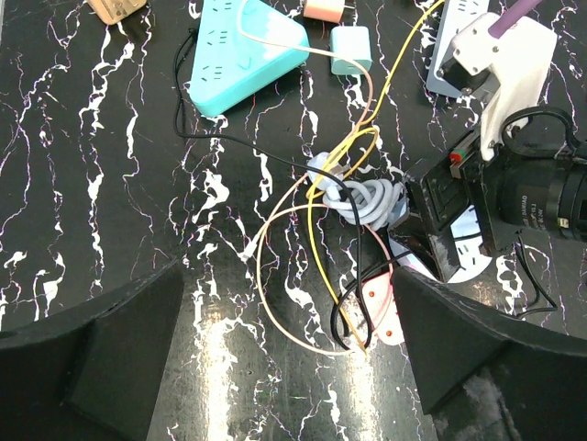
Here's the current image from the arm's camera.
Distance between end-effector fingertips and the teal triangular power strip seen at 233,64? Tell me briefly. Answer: 28.4 cm away.
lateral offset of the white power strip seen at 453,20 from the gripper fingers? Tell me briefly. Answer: Should be 17.7 cm to the right.
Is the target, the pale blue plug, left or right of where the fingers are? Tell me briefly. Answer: Right, as far as I can tell.
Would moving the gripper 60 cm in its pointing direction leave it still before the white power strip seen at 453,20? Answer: No.
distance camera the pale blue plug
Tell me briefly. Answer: Depth: 38.6 cm.
